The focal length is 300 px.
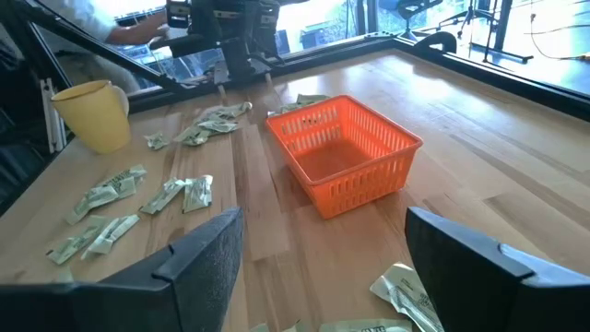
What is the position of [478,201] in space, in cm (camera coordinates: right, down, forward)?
(16.4, 3.2, 27.2)

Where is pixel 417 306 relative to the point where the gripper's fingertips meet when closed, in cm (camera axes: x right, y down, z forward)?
(7.0, 7.7, 9.4)

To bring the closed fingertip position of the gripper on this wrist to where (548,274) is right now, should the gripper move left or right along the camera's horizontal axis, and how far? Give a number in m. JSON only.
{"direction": "right", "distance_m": 0.039}

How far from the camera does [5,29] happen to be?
535mm

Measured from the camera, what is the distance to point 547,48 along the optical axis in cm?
241.8

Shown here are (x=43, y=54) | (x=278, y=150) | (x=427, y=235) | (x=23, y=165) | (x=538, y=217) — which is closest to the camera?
(x=427, y=235)

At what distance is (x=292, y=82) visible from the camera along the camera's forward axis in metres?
0.64

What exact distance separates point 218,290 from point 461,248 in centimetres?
6.5

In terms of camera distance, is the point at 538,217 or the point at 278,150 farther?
the point at 278,150

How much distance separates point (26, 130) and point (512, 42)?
3.35m

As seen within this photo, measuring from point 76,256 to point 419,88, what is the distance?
1.711ft

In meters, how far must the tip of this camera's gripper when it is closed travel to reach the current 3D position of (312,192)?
0.15

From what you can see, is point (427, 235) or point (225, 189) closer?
point (427, 235)

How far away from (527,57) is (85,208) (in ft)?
10.04

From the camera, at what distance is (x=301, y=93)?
1.872 feet

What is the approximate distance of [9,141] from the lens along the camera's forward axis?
0.62 metres

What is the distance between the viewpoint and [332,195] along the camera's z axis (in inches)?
10.28

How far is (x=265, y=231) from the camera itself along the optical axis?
287 mm

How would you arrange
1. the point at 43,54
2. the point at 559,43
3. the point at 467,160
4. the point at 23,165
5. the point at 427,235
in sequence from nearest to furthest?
the point at 427,235
the point at 467,160
the point at 23,165
the point at 43,54
the point at 559,43

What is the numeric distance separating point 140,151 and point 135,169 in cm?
6.3

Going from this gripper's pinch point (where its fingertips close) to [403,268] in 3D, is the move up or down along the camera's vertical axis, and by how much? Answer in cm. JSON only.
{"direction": "down", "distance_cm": 6.0}

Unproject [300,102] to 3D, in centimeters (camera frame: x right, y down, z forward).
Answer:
(0.2, -11.4, 53.2)

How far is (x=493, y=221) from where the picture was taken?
251mm

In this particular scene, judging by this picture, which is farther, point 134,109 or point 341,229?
point 134,109

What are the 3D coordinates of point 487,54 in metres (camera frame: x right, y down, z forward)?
(1.580, -0.944, 2.495)

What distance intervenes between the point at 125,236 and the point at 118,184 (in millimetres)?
114

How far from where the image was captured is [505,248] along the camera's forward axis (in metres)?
0.07
